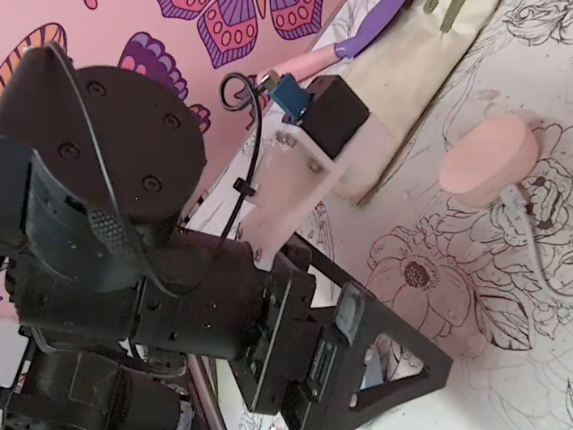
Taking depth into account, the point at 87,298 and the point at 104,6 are 18.9 in apart.
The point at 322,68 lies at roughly 22.9 in from the camera.
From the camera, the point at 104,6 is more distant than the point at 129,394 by 7.4 in.
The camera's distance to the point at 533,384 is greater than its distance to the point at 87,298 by 2.1 in.
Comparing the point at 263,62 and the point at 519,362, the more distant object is the point at 263,62.
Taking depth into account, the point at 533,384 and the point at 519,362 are 0.5 in apart.
